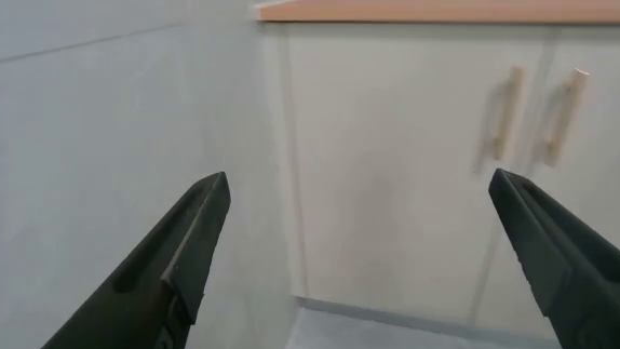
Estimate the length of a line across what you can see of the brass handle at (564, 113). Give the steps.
Real size ≈ 14.7 cm
Opposite edges: (547, 163), (580, 70)
Size in pixels = sqrt((580 - 547)^2 + (163 - 70)^2) = 99 px
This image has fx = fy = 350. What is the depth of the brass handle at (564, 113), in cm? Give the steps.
Distance = focal length * real size / size in pixels = 350 * 14.7 / 99 = 52.0 cm
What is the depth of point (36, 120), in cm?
25.7
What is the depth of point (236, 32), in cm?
50.4
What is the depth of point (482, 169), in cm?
62.2
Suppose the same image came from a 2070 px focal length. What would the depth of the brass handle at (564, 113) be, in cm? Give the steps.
Distance = focal length * real size / size in pixels = 2070 * 14.7 / 99 = 307.4 cm
